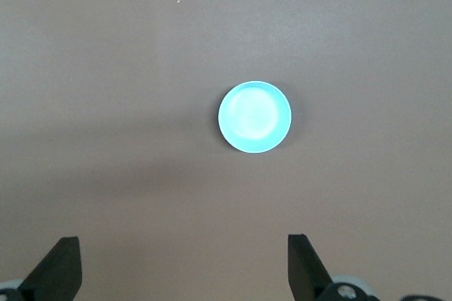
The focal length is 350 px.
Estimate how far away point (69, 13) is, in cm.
60.7
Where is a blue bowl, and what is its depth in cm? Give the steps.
Pixel: (254, 116)
Endpoints: (217, 117), (291, 117)
Size in pixels = 291 - 217 = 74 px
Real size ~ 12.3 cm
Distance = focal length * real size / size in pixels = 350 * 12.3 / 74 = 58.2 cm
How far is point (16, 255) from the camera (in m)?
0.67
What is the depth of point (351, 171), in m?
0.63
